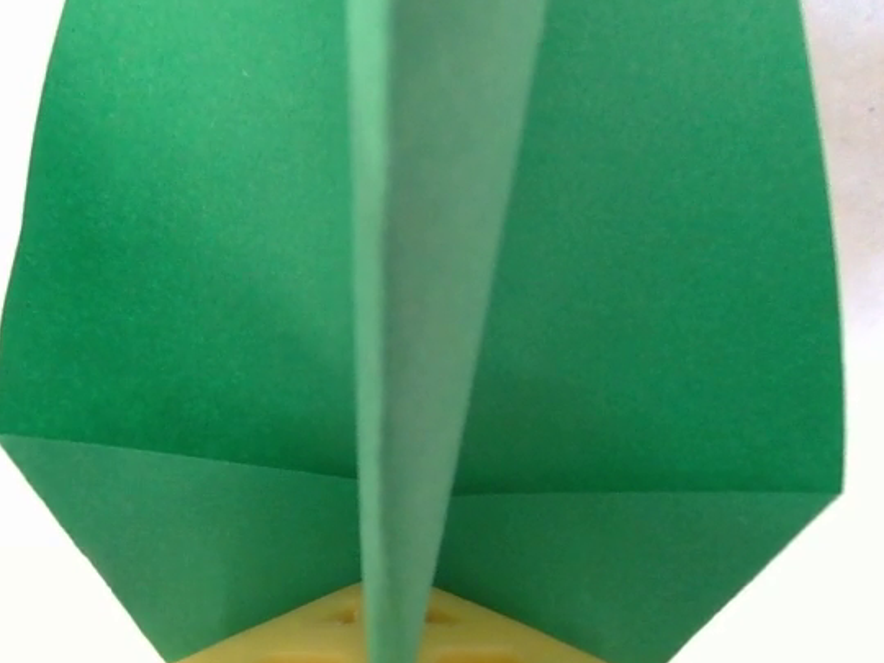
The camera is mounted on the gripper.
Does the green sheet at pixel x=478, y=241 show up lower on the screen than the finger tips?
No.
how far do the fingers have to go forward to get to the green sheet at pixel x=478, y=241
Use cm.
Estimated 0.8 cm.
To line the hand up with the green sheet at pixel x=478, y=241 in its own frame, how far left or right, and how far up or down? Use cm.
The gripper should go 1.0 cm to the right and 5.3 cm up.
